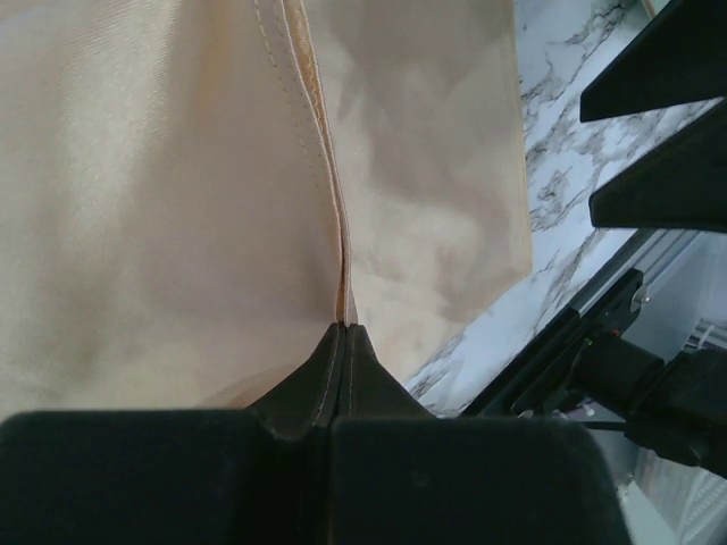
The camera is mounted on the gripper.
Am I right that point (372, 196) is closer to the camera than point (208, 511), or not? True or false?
False.
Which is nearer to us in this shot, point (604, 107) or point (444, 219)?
Point (604, 107).
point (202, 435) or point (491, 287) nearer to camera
Point (202, 435).
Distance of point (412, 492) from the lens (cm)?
3.0 centimeters.
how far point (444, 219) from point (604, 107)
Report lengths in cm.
9.3 centimeters.
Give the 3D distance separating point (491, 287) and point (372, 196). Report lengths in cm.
12.6 centimeters.
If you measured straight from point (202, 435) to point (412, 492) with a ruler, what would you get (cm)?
1.6 centimeters.
